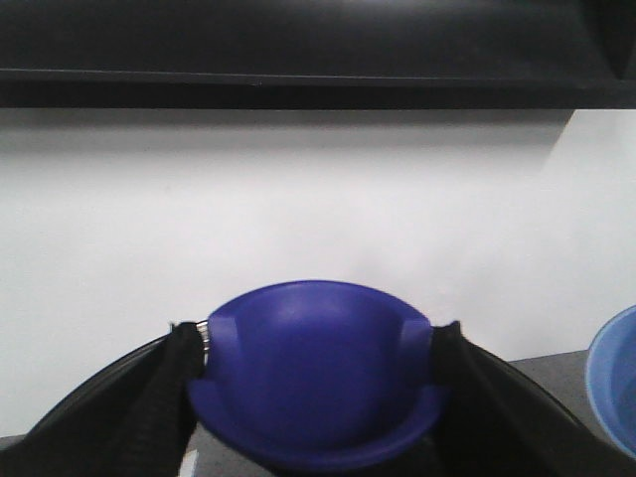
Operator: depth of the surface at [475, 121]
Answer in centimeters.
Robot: 43.6 centimeters or so.
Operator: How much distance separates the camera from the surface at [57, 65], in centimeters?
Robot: Depth: 28.4 centimeters.
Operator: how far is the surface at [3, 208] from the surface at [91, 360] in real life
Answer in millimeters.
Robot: Around 149 millimeters, point to point.
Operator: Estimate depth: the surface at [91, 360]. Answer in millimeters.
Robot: Somewhere near 423 millimeters.
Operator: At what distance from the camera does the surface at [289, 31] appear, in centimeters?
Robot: Maybe 32.2 centimeters.
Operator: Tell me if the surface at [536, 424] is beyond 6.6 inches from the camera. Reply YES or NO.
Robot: NO.
